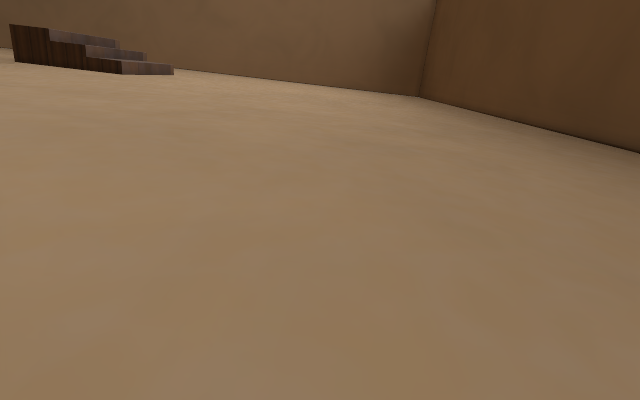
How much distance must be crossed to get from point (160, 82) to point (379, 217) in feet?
4.727

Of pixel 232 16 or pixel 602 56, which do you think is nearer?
pixel 602 56

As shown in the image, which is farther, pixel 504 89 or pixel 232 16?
pixel 232 16

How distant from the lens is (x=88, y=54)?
1642 mm

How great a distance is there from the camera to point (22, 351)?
125 millimetres

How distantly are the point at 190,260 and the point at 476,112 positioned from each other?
2110mm

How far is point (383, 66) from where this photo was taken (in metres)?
3.426

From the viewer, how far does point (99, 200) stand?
256mm

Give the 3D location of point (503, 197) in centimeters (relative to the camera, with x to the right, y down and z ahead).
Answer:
(19.6, -0.3, 38.5)

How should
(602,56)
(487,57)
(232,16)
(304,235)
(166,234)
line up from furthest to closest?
(232,16) > (487,57) > (602,56) > (304,235) > (166,234)

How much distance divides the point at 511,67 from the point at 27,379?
1977 millimetres

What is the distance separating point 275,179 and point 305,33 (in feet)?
11.091

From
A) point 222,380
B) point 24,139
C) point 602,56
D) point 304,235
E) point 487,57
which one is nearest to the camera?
point 222,380

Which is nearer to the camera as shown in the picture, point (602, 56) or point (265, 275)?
point (265, 275)

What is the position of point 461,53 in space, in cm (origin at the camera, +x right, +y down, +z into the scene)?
(94.5, -97.9, 240.9)

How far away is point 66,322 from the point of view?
0.140 meters

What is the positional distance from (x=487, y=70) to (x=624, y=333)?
2082 mm

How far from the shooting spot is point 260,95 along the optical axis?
139.4 centimetres

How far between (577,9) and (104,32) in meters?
3.794

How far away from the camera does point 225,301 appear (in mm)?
164

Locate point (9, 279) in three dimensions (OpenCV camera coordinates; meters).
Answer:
(-0.139, 0.036, 0.161)

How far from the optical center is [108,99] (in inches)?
30.71

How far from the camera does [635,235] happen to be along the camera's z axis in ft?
1.035
